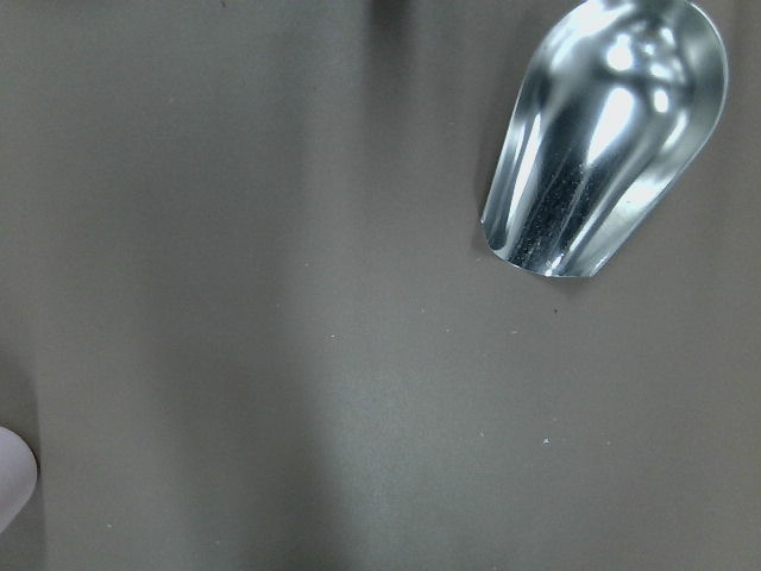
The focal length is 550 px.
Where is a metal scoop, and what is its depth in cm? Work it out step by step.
Location: (608, 131)
Endpoints: (516, 102), (689, 164)
Apparent span = √((689 - 516)² + (164 - 102)²) = 184 px
True span ≈ 9.7 cm
Depth = focal length · true span / apparent span = 550 · 9.7 / 184 = 29.0 cm
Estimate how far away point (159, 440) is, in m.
0.323
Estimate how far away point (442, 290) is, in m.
0.315
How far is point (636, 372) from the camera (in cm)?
32.5
